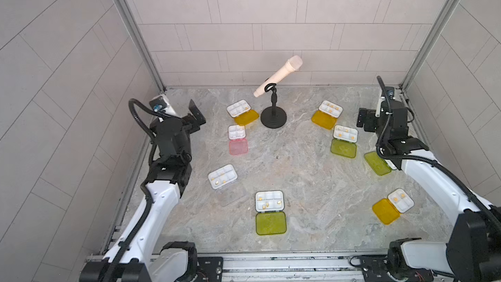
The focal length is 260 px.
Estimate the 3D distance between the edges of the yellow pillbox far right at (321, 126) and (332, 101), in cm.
13.0
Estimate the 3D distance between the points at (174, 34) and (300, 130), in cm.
65.0
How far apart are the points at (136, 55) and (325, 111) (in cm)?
83.8
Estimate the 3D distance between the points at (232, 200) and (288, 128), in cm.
36.6
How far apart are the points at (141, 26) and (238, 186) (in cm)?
72.4
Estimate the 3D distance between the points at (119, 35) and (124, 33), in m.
0.023
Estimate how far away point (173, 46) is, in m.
1.092
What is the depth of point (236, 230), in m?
0.817
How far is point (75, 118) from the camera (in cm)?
73.0
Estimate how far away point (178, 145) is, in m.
0.599
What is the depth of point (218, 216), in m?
0.846
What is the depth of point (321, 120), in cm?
110.5
